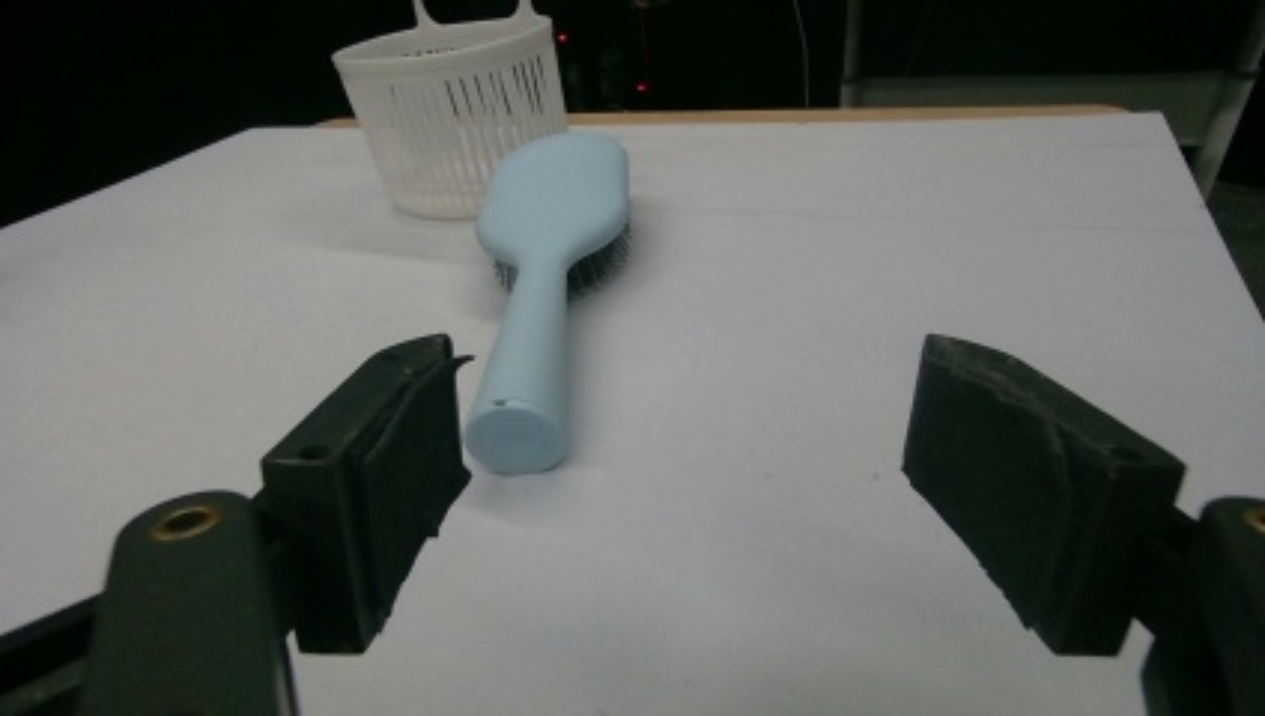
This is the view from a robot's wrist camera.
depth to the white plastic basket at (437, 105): 346 millimetres.
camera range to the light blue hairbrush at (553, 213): 287 millimetres.
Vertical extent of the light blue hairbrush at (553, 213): 46 millimetres.
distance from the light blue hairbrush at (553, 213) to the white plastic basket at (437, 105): 115 millimetres.
